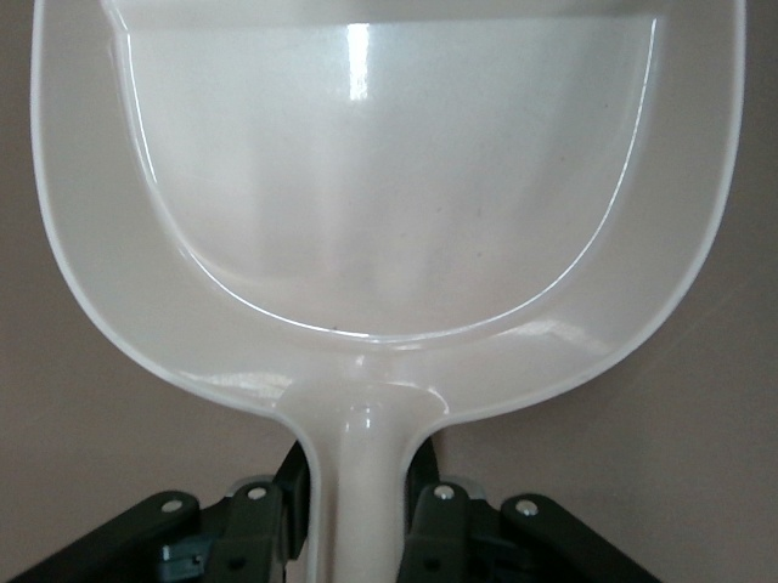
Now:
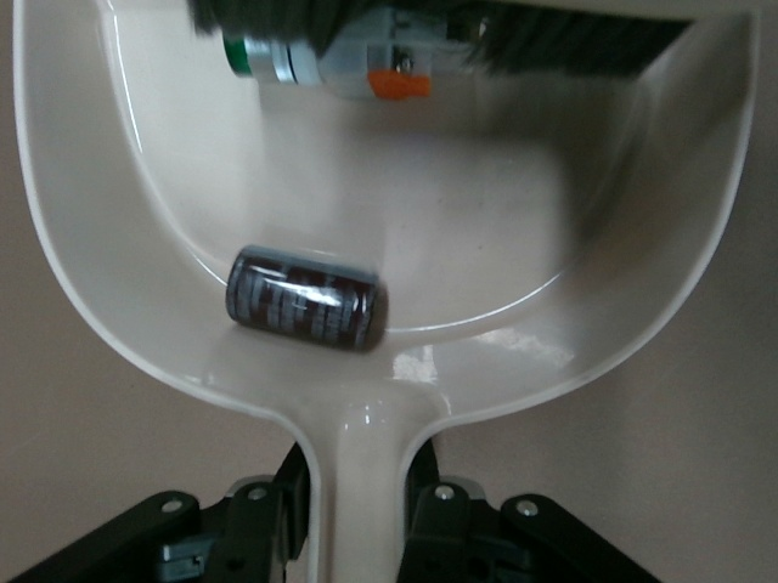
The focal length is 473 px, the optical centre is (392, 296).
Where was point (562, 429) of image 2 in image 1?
[569, 420]
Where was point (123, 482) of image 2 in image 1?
[130, 462]
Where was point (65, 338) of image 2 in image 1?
[83, 315]
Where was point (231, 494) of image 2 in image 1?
on the gripper
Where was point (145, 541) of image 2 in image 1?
on the gripper
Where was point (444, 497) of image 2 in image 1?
on the gripper
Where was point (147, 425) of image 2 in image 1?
[157, 405]
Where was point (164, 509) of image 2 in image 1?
on the gripper
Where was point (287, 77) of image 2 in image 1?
moved
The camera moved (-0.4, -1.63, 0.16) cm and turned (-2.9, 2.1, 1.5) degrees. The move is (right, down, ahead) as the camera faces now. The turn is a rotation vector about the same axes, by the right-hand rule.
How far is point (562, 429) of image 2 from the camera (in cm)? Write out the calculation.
Match in image 1: (569, 420)
Lens distortion: small
Without the rotation = (569, 420) rotated by (2.9, -2.1, -1.5) degrees = (550, 389)
Parallax in y = 389 - 429 = -40 px
Pixels from centre = 389 - 296 = 93 px
Depth = (focal length * move down - pixels from centre * move ahead) / parallax = (473 * (-1.63) - 93 * 0.16) / (-40) = (-770.99 - 14.88) / (-40) = -785.87 / (-40) = 19.6 cm
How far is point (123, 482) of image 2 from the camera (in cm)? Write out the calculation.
Match in image 1: (130, 462)
Lens distortion: small
Without the rotation = (130, 462) rotated by (2.9, -2.1, -1.5) degrees = (116, 446)
Parallax in y = 446 - 482 = -36 px
Pixels from centre = 446 - 296 = 150 px
Depth = (focal length * move down - pixels from centre * move ahead) / parallax = (473 * (-1.63) - 150 * 0.16) / (-36) = (-770.99 - 24) / (-36) = -794.99 / (-36) = 22.1 cm
